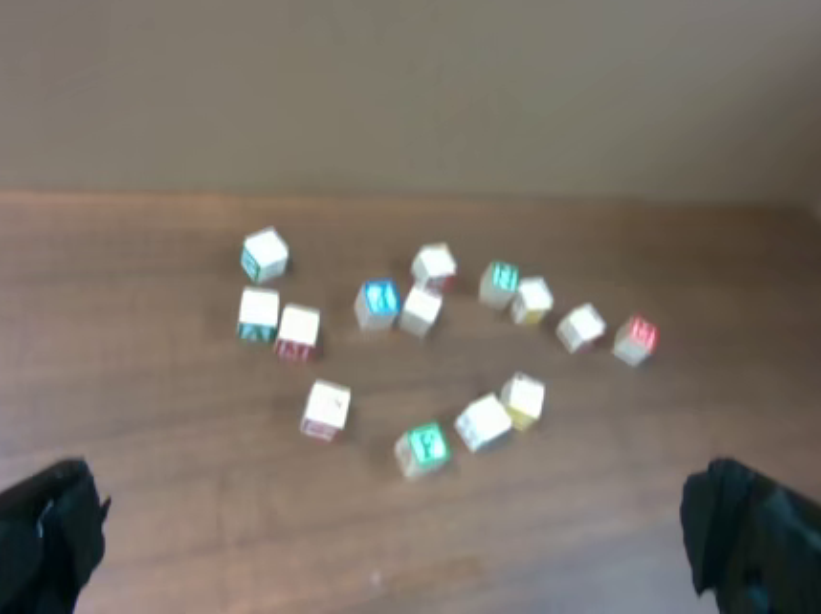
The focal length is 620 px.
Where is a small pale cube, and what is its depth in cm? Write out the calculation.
Pixel: (261, 299)
Endpoints: (256, 339), (262, 289)
Span in the image = √((262 − 256)² + (339 − 289)²) = 50 px
Physical span ≈ 4.1 cm
Distance = focal length × physical span / span in the image = 620 × 4.1 / 50 = 50.8 cm
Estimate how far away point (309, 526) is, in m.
0.449
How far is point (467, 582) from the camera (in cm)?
46.1
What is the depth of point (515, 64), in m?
0.570
